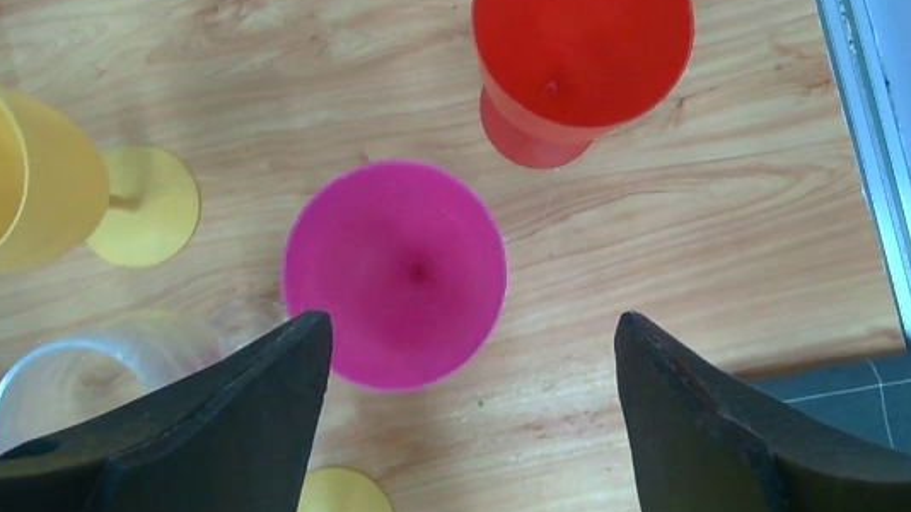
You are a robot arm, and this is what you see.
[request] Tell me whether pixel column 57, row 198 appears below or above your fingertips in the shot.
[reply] above
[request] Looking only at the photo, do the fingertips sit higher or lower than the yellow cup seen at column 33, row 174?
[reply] lower
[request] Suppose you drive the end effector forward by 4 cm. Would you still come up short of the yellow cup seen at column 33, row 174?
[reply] yes
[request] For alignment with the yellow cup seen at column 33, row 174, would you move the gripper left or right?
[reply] left
